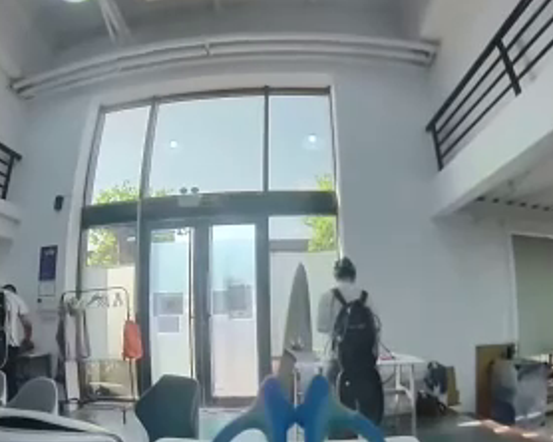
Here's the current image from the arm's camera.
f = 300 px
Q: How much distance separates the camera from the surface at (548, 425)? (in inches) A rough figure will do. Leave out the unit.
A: 86
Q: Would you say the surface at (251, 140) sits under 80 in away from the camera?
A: No.
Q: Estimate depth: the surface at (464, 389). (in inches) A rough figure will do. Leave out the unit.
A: 119
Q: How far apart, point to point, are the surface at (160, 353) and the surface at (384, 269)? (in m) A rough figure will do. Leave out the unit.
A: 3.15
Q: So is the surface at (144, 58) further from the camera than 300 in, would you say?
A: No.
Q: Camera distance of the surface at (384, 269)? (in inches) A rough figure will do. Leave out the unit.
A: 141
